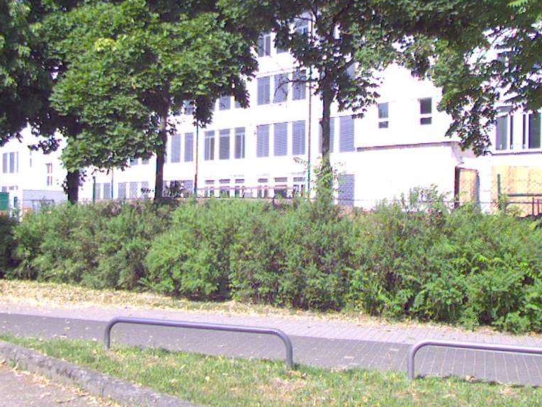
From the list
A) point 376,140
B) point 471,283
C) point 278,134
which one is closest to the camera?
point 471,283

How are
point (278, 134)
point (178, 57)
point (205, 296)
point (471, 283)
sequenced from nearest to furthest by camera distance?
point (471, 283)
point (205, 296)
point (178, 57)
point (278, 134)

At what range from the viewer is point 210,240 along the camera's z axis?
1178 centimetres

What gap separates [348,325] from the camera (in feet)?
31.9

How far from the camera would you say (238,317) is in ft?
33.6

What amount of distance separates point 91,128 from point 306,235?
474 cm

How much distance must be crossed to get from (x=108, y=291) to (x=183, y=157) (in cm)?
5323

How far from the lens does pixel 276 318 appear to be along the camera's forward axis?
1005cm

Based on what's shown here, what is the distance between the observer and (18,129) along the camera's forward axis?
1714 cm

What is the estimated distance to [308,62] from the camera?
12754 millimetres

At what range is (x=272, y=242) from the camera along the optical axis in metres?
11.0

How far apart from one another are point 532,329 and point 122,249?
22.1 ft

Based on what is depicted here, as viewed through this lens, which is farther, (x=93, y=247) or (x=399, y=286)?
(x=93, y=247)

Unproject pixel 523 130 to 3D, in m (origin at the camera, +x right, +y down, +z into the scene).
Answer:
(15.12, -4.20, 43.60)

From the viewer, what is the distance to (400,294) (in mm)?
10300

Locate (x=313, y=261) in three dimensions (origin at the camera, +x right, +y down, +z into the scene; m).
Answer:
(0.65, 0.87, 10.97)

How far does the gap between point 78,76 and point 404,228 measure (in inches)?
262

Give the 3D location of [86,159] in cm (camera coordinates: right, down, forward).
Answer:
(-339, -78, 1271)

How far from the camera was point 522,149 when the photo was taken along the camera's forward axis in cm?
4356

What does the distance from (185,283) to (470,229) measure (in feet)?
14.8

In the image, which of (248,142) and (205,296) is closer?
(205,296)

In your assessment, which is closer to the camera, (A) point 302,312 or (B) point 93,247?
(A) point 302,312

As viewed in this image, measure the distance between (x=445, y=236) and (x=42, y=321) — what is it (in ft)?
20.2
